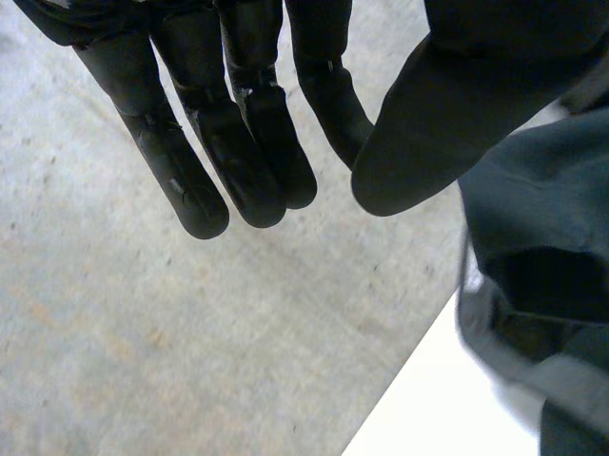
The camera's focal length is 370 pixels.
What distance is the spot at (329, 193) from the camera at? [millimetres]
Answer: ~810 mm
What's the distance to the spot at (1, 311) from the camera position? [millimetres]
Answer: ~655 mm
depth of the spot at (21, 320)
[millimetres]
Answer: ~657 mm
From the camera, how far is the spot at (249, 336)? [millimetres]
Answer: ~718 mm
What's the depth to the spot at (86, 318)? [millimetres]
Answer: ~675 mm
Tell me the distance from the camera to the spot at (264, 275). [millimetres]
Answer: ~748 mm
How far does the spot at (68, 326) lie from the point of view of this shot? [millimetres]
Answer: ~668 mm
